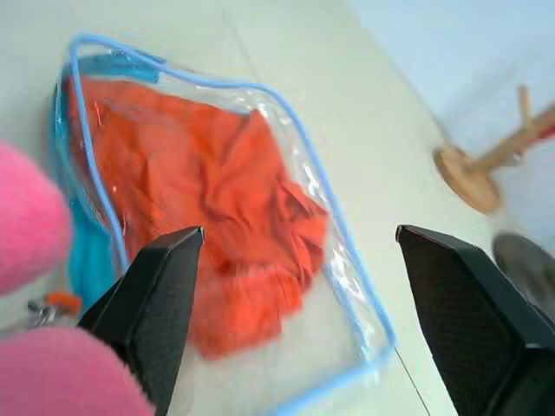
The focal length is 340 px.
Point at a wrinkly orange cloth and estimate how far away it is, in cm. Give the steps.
Position in the image: (182, 162)
Edge pixels: (126, 81), (283, 317)
Size in pixels = √((283 - 126)² + (317 - 81)²) = 283 px
Physical size ≈ 20.0 cm
Depth = focal length · physical size / size in pixels = 340 · 20.0 / 283 = 24.0 cm
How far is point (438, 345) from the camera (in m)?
0.080
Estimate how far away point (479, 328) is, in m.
0.065
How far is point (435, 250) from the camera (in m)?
0.082
